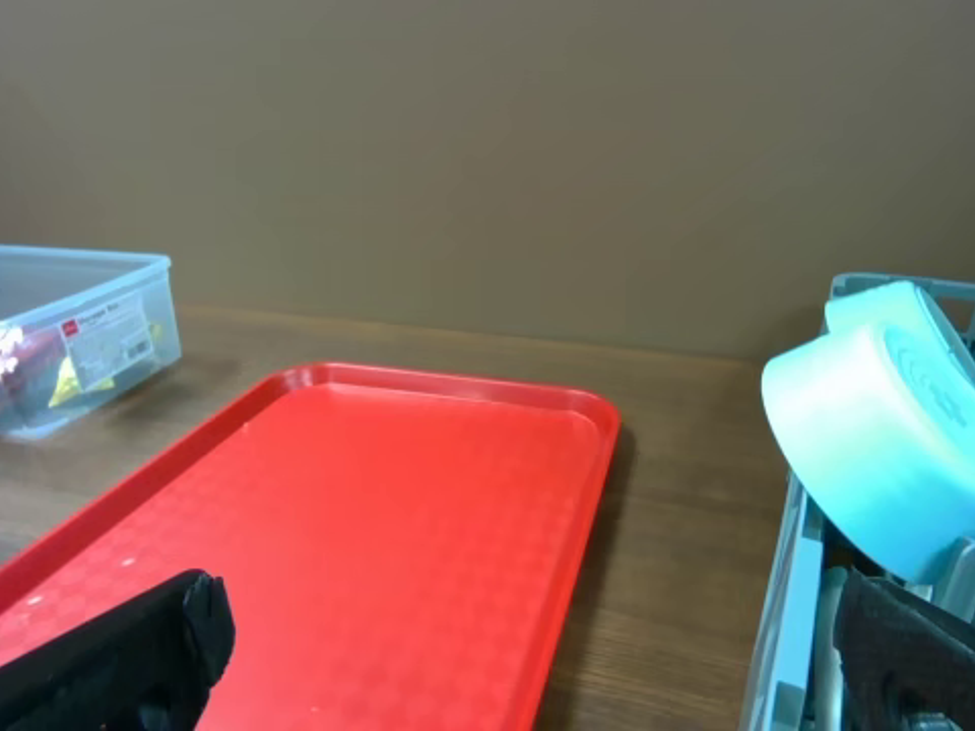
* **tool tip to the red tray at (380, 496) along axis (centimetres):** 28
* **the red tray left-right offset from the fingertips (centimetres; positive means right):** -10
